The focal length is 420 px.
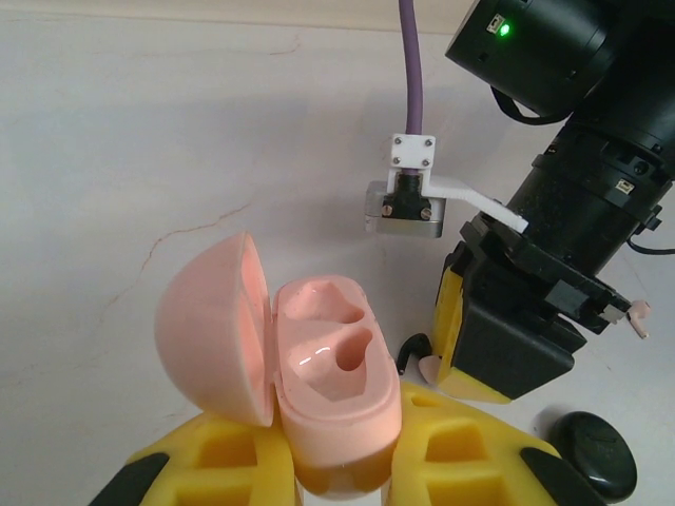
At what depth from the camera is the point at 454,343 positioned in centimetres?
21.2

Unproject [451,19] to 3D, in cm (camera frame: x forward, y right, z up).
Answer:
(72.8, 20.2, 41.3)

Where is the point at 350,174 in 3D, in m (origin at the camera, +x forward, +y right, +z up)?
(0.365, 0.011, 0.068)

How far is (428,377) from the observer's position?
24.8 cm

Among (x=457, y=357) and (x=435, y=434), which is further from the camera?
(x=457, y=357)

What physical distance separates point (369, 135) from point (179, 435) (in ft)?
1.252

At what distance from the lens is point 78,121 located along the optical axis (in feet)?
1.010

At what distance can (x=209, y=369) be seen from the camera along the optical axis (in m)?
0.066

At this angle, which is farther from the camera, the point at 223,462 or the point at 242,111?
the point at 242,111

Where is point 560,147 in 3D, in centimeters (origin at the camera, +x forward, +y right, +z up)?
(20.2, 10.9, 5.2)

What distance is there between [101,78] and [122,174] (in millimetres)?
123

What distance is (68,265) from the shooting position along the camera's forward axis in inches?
9.18

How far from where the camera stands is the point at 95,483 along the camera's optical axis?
174mm

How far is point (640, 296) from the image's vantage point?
0.380 meters

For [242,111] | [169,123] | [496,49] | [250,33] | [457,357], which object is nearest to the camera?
[496,49]

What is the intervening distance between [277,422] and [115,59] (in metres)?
0.410

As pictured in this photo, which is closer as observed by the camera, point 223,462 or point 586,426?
point 223,462

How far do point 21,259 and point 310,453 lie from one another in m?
0.237

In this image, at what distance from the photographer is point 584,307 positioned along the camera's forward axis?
0.188m

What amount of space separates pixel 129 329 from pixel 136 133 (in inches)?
6.74

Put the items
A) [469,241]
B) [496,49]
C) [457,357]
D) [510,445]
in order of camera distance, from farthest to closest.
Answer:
[469,241] → [457,357] → [496,49] → [510,445]

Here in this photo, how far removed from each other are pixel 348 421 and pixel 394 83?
20.05 inches

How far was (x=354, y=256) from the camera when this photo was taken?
304 millimetres
